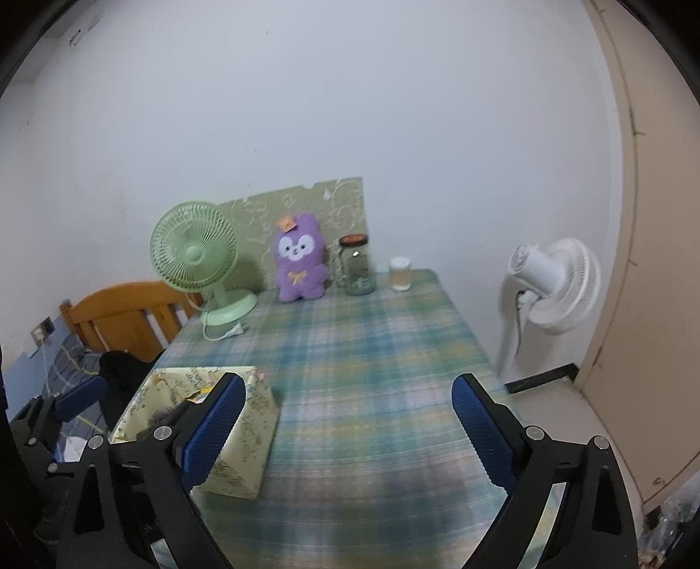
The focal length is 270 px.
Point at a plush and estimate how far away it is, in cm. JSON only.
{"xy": [301, 263], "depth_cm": 65.8}
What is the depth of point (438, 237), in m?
0.73
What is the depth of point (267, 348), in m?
0.53
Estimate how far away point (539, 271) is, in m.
0.57
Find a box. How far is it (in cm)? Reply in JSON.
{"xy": [245, 442], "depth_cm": 25.8}
